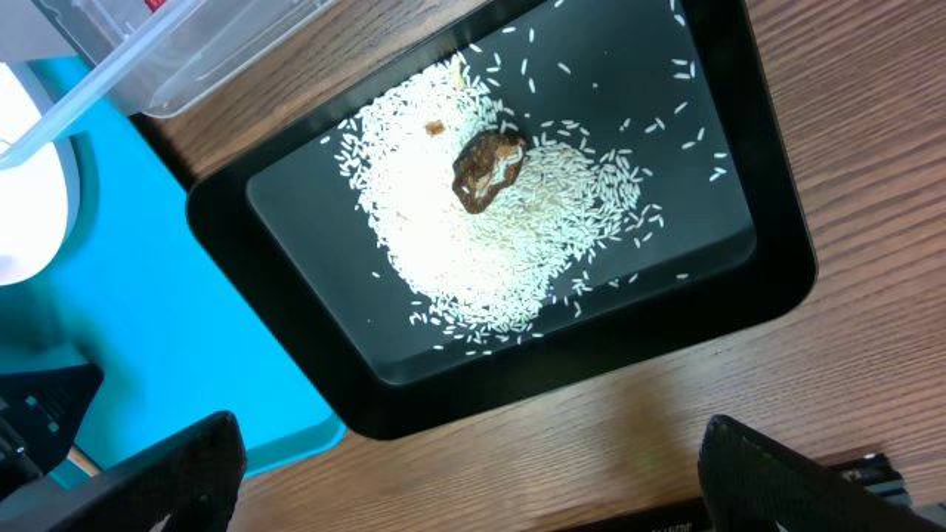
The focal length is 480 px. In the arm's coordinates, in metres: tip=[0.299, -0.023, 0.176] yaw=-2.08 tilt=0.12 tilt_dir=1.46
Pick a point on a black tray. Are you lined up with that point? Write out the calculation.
Black tray: at (399, 386)
Spot straight below the gripper: (507, 184)
Offset right in the image ≈ -0.068 m
Offset up in the image ≈ -0.149 m
Image right, in the arm's axes = (cos(yaw), sin(yaw)) = (cos(-2.08), sin(-2.08)) = (-0.487, -0.873)
Image up, in the arm's axes = (-sin(yaw), cos(yaw)) = (0.873, -0.487)
Move = offset right × image right + offset up × image up = -0.068 × (-0.487, -0.873) + (-0.149) × (0.873, -0.487) = (-0.097, 0.132) m
Goal = tip + move = (0.299, -0.023) + (-0.097, 0.132) = (0.202, 0.109) m
Length of the move = √((-0.097)² + 0.132²) = 0.164 m
Lined up (within 0.02 m)? 0.164 ≥ 0.02, so no
